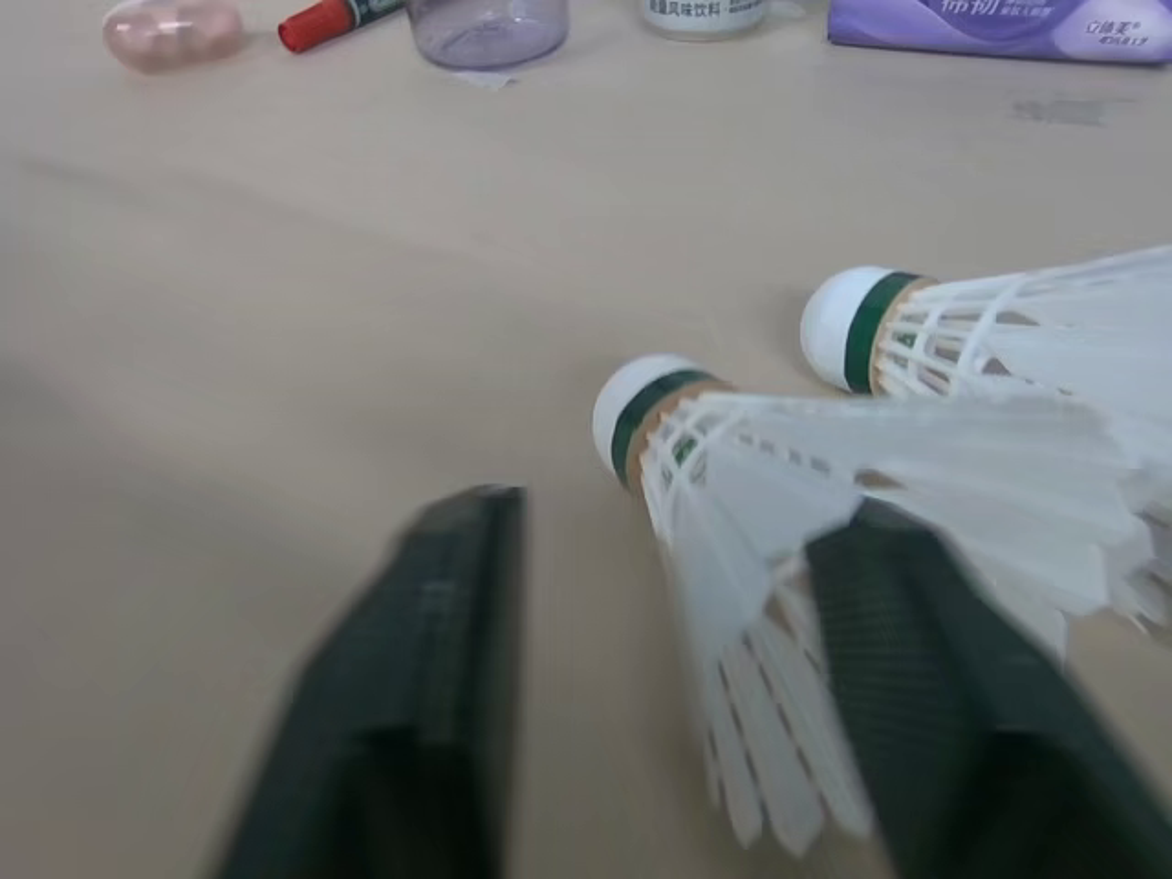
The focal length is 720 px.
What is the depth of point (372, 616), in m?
0.07
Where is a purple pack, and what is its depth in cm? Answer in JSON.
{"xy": [1128, 32], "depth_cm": 25.5}
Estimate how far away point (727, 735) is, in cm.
9.2
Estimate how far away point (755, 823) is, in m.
0.09
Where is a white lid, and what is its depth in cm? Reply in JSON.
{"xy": [645, 370], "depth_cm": 13.7}
